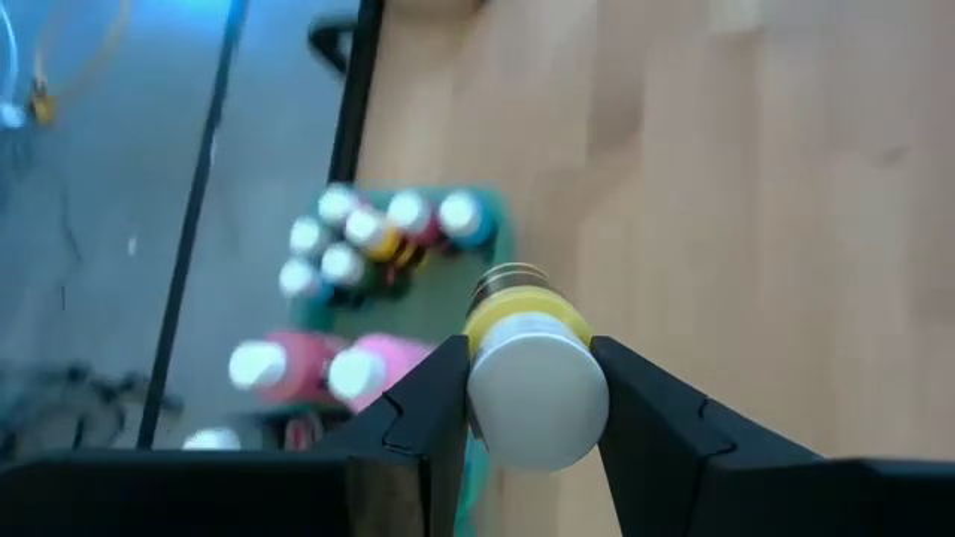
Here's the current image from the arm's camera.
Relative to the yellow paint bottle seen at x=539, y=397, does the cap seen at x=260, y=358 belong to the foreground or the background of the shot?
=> The background
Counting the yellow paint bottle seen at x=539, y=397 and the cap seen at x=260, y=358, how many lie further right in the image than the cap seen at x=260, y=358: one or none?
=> One
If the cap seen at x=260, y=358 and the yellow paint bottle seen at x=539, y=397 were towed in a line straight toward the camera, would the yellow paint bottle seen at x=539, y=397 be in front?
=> Yes
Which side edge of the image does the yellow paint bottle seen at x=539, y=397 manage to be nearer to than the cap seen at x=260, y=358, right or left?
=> Right
